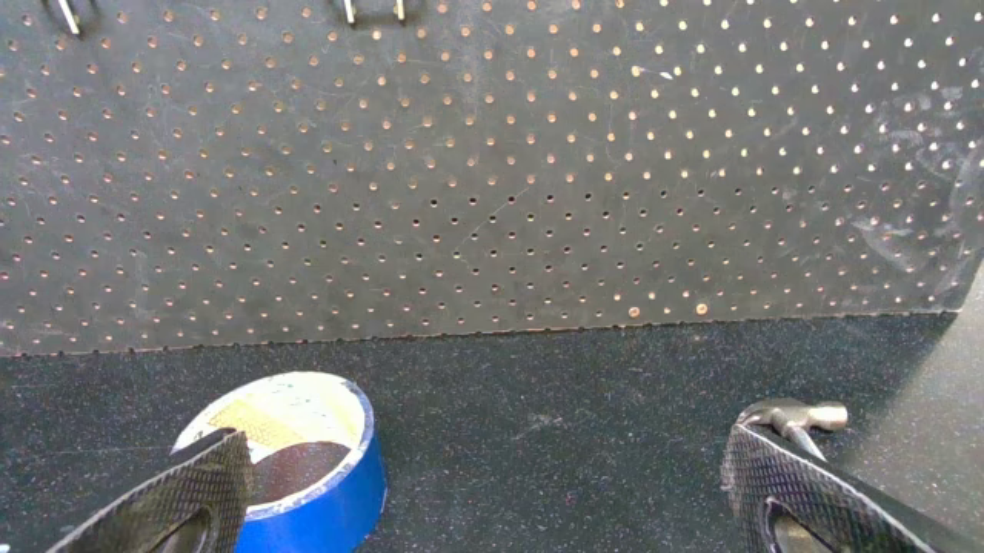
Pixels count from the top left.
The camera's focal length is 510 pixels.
To start with the leftmost of the two items in the image, which should the arm pick up, the tape roll at pixel x=300, y=447 or the hammer at pixel x=792, y=418?
the tape roll
To crop the tape roll at pixel x=300, y=447 out of this picture while leaving the hammer at pixel x=792, y=418 in, which edge, right or left, should the crop come from?
left
